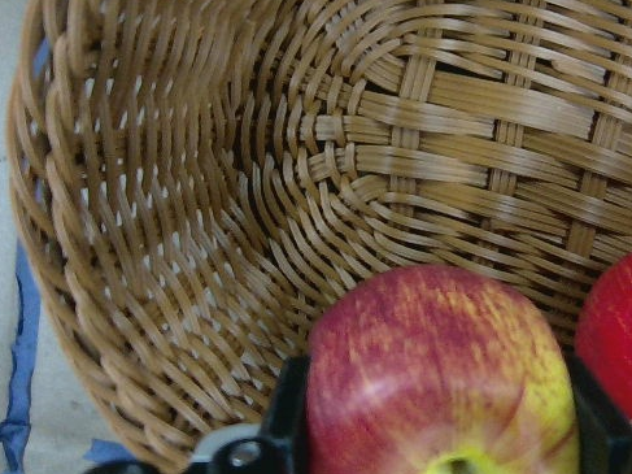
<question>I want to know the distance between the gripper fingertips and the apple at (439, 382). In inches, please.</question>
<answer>1.3</answer>
